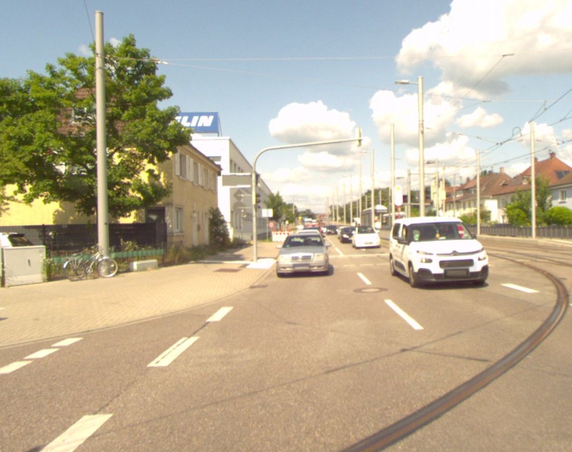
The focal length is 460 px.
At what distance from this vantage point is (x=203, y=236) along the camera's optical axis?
29.7 metres

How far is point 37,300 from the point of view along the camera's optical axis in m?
12.1

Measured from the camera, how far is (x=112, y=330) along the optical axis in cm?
869

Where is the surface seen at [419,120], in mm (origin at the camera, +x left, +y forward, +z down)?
(-6714, 22951, -5257)

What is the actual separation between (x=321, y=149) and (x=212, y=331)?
50.7 feet

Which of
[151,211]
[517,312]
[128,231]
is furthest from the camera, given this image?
[151,211]

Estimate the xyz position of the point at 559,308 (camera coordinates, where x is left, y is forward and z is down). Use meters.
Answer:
(-5.02, 8.21, 1.50)

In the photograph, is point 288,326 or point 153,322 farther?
point 153,322

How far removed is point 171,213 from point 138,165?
3.40 meters

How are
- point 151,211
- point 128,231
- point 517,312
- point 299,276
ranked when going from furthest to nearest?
point 151,211
point 128,231
point 299,276
point 517,312

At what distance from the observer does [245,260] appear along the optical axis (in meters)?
23.3

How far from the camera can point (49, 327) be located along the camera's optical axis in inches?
354

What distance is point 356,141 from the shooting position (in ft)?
70.5

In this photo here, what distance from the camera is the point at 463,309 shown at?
27.6 ft

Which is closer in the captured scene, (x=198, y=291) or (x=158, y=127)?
(x=198, y=291)

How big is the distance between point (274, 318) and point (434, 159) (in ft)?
47.4

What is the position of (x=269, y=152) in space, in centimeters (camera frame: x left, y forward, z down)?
(69, 2157, -337)

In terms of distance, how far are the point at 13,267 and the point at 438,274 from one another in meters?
12.0

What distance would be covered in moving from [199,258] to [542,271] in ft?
46.4

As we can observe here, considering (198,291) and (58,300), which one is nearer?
(58,300)

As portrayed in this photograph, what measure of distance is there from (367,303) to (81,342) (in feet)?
17.9

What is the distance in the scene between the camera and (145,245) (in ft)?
70.4

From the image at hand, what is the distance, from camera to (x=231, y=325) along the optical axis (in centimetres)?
857
